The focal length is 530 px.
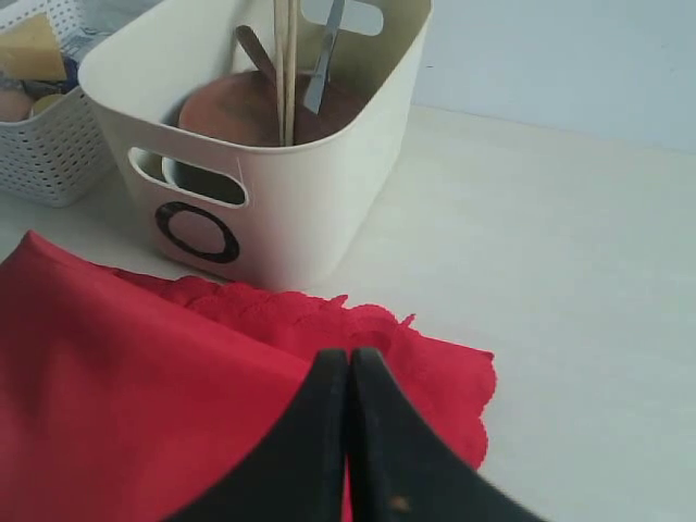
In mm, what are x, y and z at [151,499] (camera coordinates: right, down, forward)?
(-101, 136, 282)

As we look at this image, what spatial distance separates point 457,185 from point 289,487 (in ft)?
1.406

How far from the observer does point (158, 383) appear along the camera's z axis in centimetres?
31.9

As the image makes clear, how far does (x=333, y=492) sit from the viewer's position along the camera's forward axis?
0.067 metres

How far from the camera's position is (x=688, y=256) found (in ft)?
1.408

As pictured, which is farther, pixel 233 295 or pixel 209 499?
pixel 233 295

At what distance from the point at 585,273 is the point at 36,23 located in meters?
0.521

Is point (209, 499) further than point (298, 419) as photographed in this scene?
No

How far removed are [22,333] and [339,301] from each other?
0.671 feet

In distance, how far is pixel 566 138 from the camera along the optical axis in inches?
20.76

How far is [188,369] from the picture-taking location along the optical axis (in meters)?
0.322

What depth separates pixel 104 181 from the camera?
0.469 metres

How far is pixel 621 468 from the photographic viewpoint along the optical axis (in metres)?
0.312

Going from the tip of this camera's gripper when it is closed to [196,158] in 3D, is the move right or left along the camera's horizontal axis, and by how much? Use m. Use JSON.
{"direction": "left", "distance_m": 0.083}

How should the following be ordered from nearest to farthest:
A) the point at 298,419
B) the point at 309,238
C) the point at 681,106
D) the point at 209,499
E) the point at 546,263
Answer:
the point at 209,499, the point at 298,419, the point at 309,238, the point at 546,263, the point at 681,106

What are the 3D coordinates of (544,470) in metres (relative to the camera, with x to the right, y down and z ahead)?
(0.113, 0.131, 0.308)

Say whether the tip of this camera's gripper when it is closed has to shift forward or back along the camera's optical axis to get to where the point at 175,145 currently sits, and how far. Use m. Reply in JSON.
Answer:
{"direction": "forward", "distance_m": 0.178}

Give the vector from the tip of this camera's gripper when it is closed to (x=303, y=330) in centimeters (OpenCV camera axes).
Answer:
(-2.8, 2.8, 23.8)

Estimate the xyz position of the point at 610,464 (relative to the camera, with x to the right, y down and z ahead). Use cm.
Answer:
(15.3, 13.0, 31.3)

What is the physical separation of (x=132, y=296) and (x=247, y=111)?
6.48 inches

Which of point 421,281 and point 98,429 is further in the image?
point 421,281

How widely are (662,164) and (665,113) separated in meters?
0.047

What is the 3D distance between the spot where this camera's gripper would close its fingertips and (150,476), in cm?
22.0

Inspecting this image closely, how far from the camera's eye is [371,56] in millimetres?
471

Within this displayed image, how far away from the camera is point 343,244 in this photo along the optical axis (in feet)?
1.292

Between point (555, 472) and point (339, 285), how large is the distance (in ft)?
0.587

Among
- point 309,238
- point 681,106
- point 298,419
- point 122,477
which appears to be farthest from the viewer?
point 681,106
